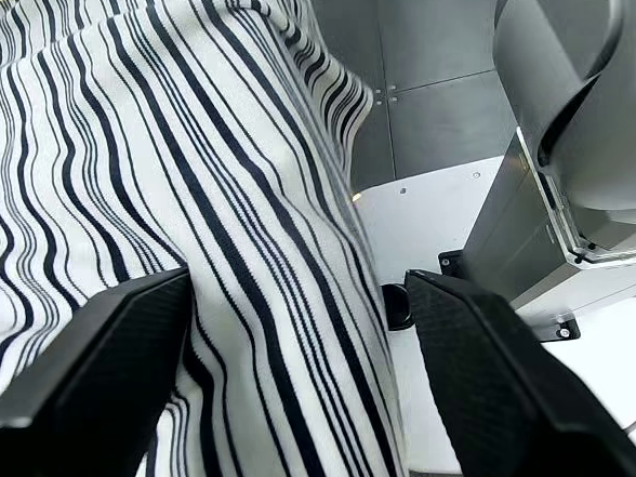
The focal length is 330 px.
<question>Guess how far the surface at column 114, row 166 is from the lens.</question>
<answer>120 millimeters</answer>
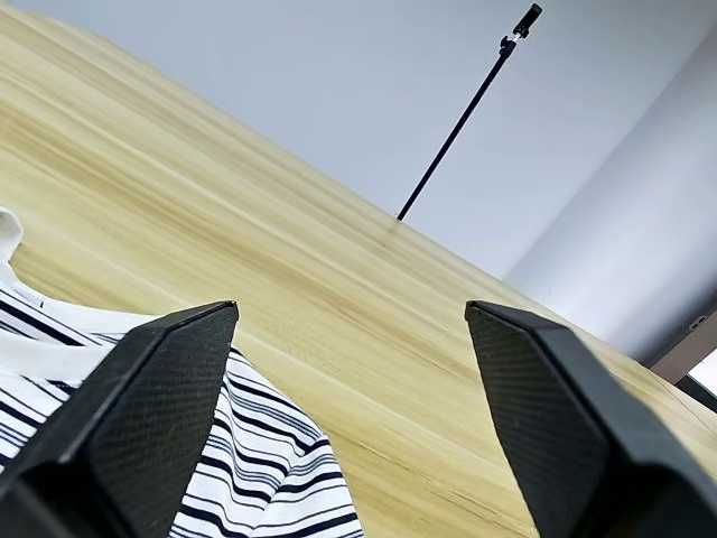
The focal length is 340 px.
<question>Guess how far the surface at column 193, row 343 is from the lens.</question>
<answer>78 millimeters</answer>
